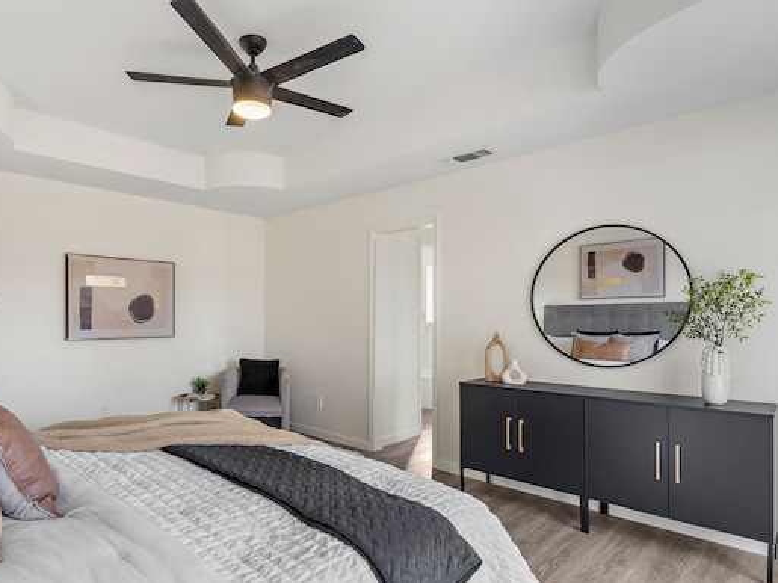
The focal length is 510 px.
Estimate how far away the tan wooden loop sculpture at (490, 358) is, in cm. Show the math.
Edges: (497, 332), (497, 382)
Real span ≈ 36.0 cm
Span in pixels = 382 - 332 = 50 px
Distance = focal length × real span / span in pixels = 510 × 36.0 / 50 = 367.2 cm
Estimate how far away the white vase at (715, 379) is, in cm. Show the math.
Edges: (715, 345), (715, 405)
Real span ≈ 31.1 cm
Span in pixels = 405 - 345 = 60 px
Distance = focal length × real span / span in pixels = 510 × 31.1 / 60 = 264.4 cm
